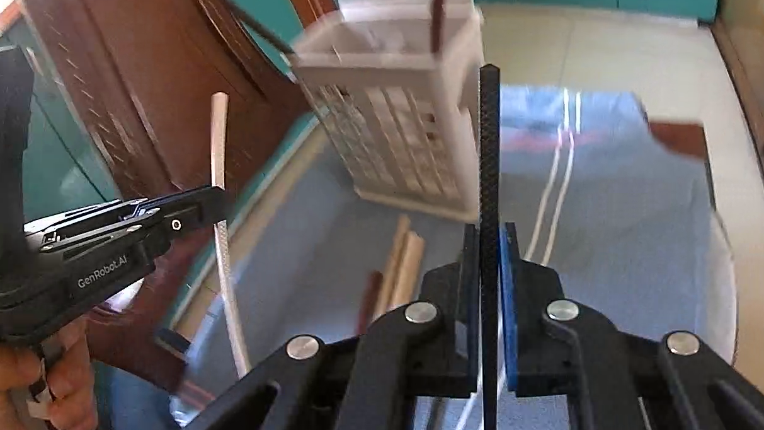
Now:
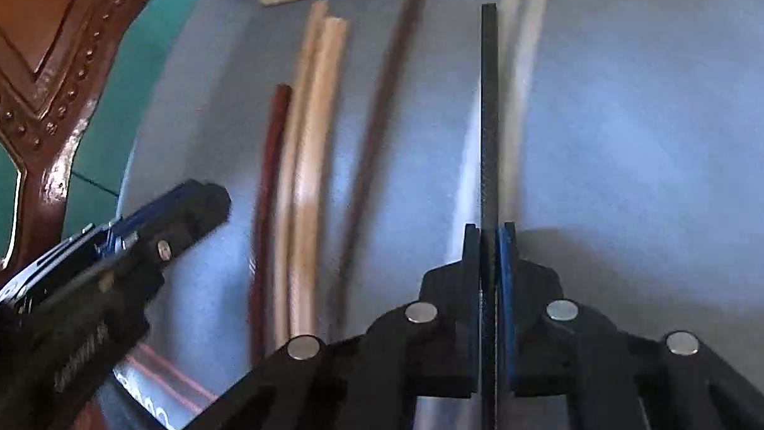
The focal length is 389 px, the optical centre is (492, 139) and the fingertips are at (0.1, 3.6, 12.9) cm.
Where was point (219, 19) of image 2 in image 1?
[323, 195]
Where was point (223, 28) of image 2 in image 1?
[326, 203]
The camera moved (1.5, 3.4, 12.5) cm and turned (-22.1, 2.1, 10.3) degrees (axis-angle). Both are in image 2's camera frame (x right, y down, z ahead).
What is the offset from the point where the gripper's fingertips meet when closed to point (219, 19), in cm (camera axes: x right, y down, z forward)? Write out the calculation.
In image 1: (323, 195)
Lens distortion: too large to triangulate
Depth ≈ 22.0 cm
Right of the camera ≈ -19.7 cm
Down from the camera ≈ -8.6 cm
From the fingertips = (right, down, depth) - fingertips = (-19.7, -8.6, 22.0) - (0.1, 3.6, 12.9) = (-19.8, -12.2, 9.1) cm
Would closing now pinch that exact spot? no
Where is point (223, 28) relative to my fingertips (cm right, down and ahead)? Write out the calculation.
In image 1: (326, 203)
Lens distortion: too large to triangulate
Depth ≈ 21.7 cm
Right of the camera ≈ -18.9 cm
Down from the camera ≈ -7.8 cm
From the fingertips = (right, down, depth) - fingertips = (-18.9, -7.8, 21.7) - (0.1, 3.6, 12.9) = (-19.0, -11.4, 8.8) cm
Would closing now pinch that exact spot? no
